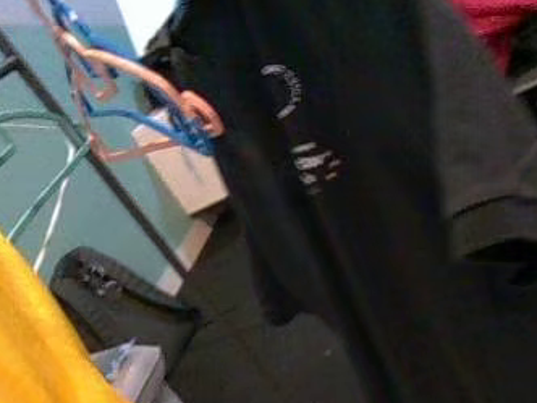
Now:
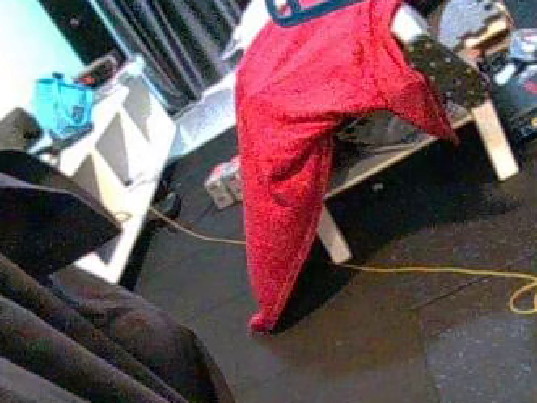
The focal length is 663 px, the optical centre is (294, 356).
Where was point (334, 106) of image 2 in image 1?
out of view
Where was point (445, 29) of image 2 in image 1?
out of view
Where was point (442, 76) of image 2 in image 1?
out of view
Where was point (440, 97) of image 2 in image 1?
out of view
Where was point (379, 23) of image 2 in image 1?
out of view
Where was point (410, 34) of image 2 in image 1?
out of view
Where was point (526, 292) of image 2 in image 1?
out of view
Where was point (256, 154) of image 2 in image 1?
hidden
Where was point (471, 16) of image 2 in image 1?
out of view
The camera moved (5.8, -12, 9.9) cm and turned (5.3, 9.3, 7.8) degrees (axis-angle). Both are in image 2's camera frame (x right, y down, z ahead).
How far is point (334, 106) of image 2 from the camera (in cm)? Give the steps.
In image 1: out of view, so can't triangulate
Depth by eye ~ 130.5 cm
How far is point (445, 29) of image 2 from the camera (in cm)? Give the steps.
In image 1: out of view, so can't triangulate
Depth by eye ~ 125.7 cm
